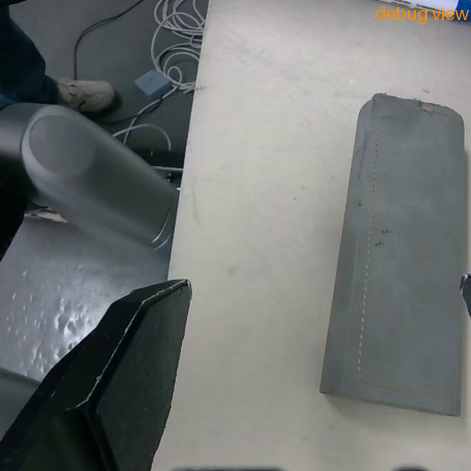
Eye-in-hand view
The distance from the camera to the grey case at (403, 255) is 191 mm.
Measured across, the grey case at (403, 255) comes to 61 mm.
